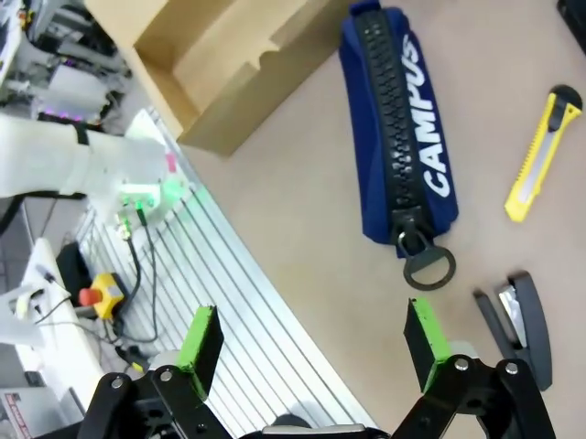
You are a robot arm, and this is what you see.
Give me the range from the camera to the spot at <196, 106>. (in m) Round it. approx. 0.40 m
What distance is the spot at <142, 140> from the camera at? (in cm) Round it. approx. 59 cm
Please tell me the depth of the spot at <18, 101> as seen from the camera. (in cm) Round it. approx. 162 cm
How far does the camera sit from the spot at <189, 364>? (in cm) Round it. approx. 10 cm
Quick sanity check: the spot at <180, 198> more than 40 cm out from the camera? yes
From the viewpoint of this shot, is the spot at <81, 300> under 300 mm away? no
